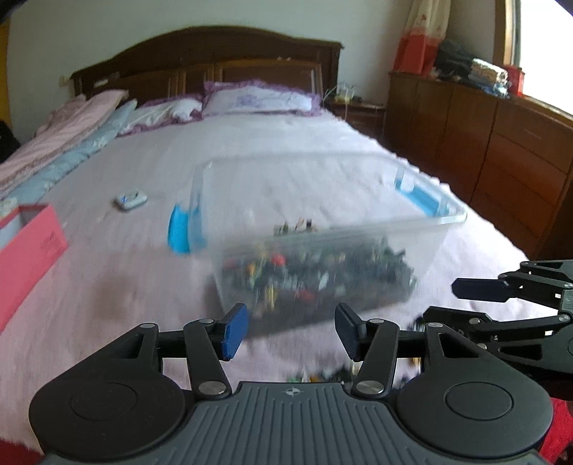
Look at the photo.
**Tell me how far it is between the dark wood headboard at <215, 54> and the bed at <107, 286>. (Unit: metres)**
1.872 m

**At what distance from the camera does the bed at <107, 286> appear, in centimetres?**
31.3 cm

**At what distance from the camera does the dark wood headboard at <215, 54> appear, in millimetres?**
1496 mm

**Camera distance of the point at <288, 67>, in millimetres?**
1611 mm

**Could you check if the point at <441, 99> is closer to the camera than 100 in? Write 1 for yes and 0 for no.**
1

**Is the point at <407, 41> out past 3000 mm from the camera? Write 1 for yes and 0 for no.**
0

